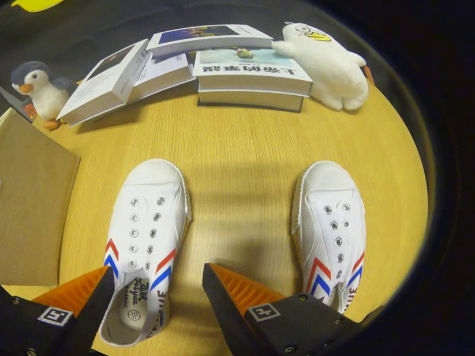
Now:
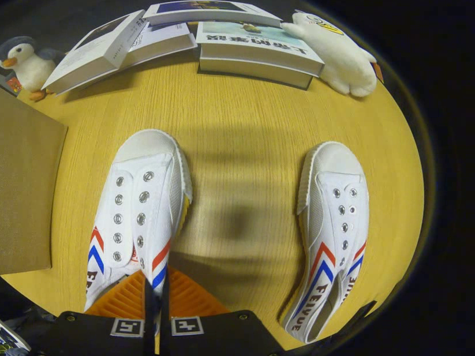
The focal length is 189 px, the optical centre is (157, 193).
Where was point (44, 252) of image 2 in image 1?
[52, 270]
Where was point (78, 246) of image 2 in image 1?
[85, 266]
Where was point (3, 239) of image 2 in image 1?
[15, 253]
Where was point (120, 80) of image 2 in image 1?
[127, 114]
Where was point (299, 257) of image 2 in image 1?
[295, 274]
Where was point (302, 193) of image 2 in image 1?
[295, 213]
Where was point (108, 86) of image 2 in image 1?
[117, 119]
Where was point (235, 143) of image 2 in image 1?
[230, 171]
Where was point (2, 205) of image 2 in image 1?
[17, 223]
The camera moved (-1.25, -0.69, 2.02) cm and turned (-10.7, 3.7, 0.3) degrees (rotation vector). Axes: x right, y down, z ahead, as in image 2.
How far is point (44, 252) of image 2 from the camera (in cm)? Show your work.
Match in image 1: (52, 270)
Lens distortion: too large to triangulate
Depth: about 24.2 cm
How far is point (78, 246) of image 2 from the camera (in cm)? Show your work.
Match in image 1: (85, 266)
Lens distortion: too large to triangulate
Depth: about 24.8 cm
